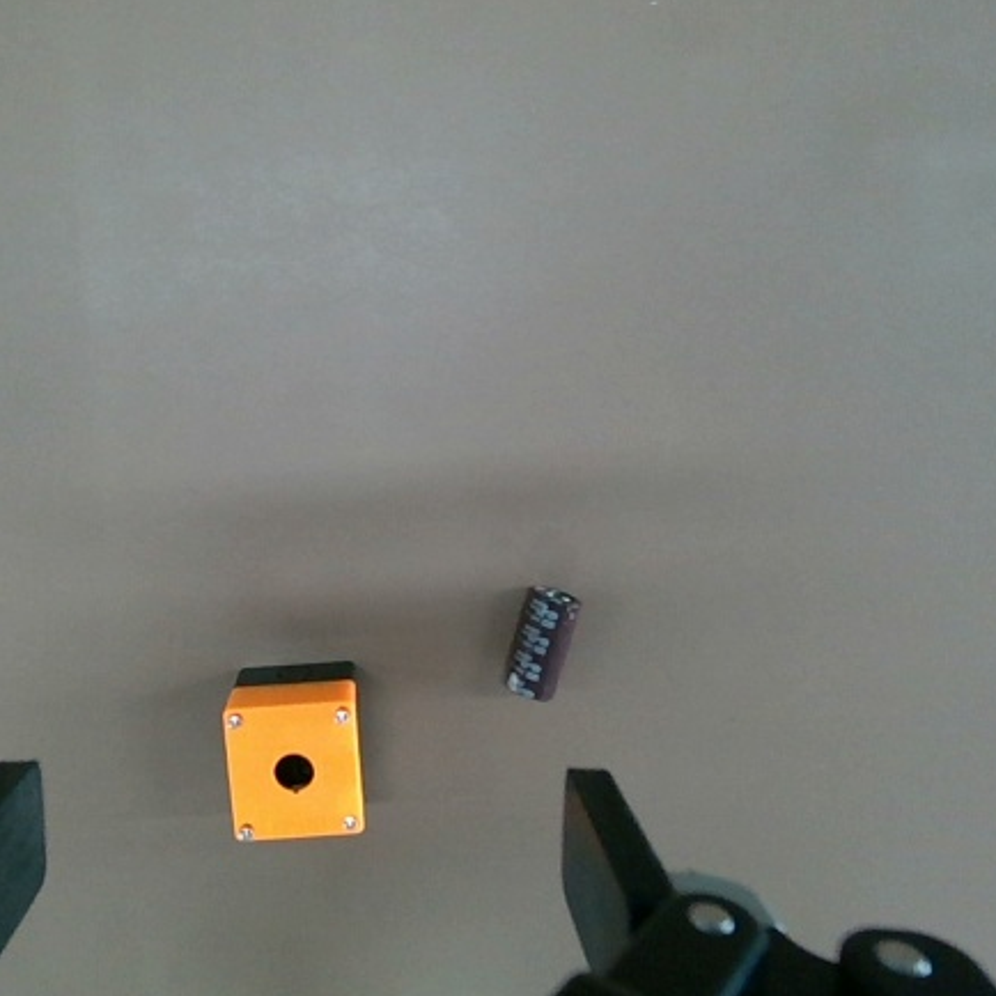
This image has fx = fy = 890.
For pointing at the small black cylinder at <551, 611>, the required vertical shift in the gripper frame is down.
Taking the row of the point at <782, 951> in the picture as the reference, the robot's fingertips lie above it.
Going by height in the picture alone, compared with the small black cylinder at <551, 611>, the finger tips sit lower.
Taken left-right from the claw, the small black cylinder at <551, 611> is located 11.9 centimetres right.
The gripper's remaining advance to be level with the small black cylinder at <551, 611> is 34.6 centimetres.
